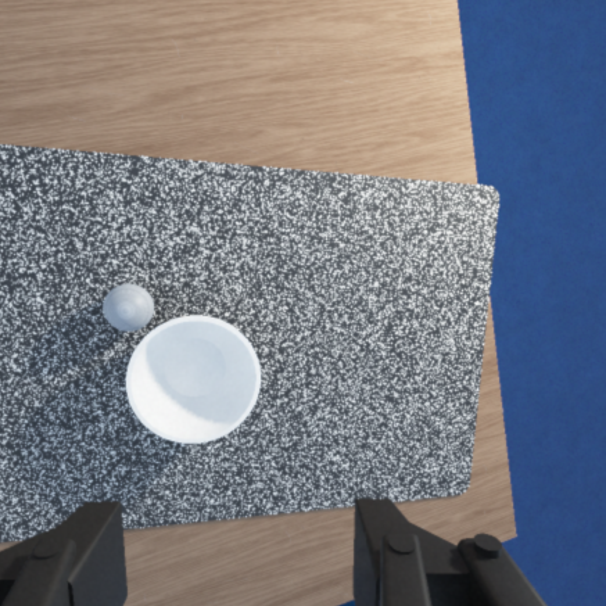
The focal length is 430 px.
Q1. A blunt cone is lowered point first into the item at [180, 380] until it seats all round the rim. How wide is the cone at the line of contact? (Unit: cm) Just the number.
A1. 10.1

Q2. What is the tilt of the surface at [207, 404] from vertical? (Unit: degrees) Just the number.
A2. 45

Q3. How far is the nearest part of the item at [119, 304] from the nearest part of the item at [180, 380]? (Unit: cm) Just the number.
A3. 1.0

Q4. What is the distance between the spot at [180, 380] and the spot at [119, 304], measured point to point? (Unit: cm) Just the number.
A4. 9.4

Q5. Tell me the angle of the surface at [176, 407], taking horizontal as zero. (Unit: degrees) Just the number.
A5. 48

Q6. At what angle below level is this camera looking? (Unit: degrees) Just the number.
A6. 74

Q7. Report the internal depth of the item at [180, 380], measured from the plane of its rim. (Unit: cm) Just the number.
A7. 4.3

